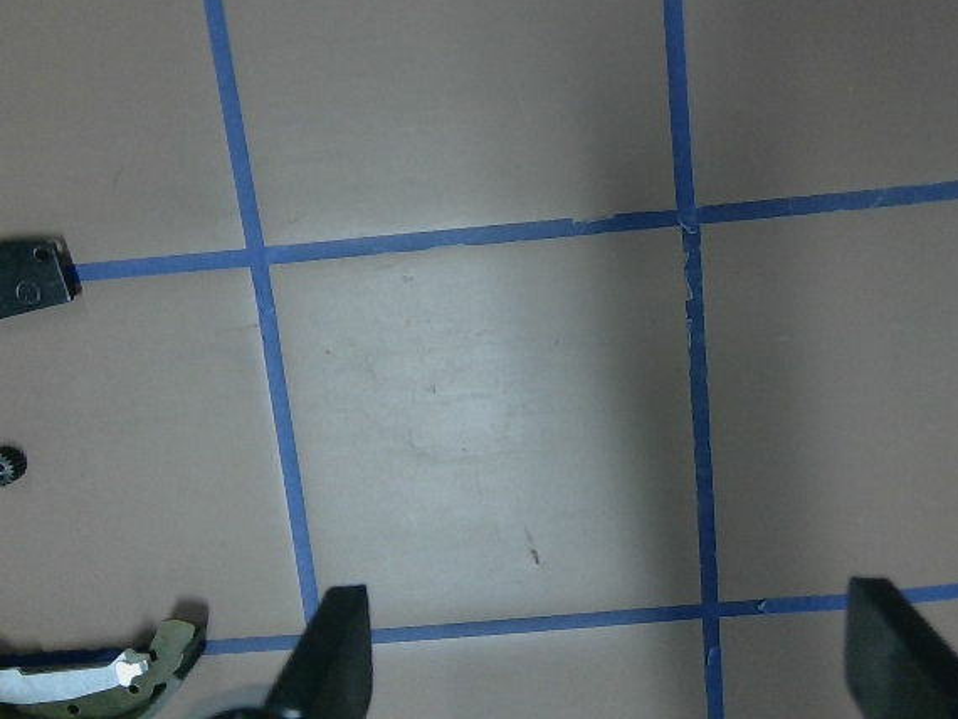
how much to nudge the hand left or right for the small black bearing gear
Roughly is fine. 0.33 m left
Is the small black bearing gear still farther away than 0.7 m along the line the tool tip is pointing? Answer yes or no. no
